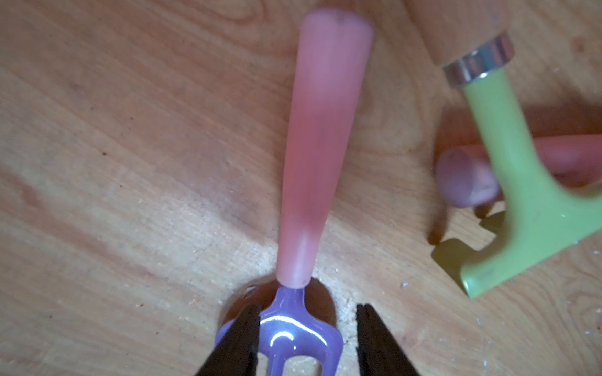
What's the camera depth reading for point 453,75? Reply in plain English. The camera is separated from point 453,75 by 3.2 inches.
Point 479,289 — depth? Reply in plain English. Point 479,289 has a depth from the camera of 3.6 inches.
What's the range from the camera to point 66,34? Reply in plain English. From the viewpoint of this photo, point 66,34 is 3.4 inches away.
What's the range from the camera to point 306,181? Reply in plain English. Point 306,181 sits 3.6 inches from the camera.
How far does point 121,64 lie from the point of view of this shot? Reply in plain English. The estimated depth of point 121,64 from the camera is 3.5 inches.
In this picture, how far from the camera is point 54,70? Reply in plain English. By my estimate, point 54,70 is 3.5 inches from the camera.
Need depth of point 245,0 from the camera. Reply in plain English. The range from the camera to point 245,0 is 3.4 inches.
Straight-line distance, point 121,64 to point 54,70? Reply in plain English. Going straight from point 121,64 to point 54,70 covers 1.0 inches.
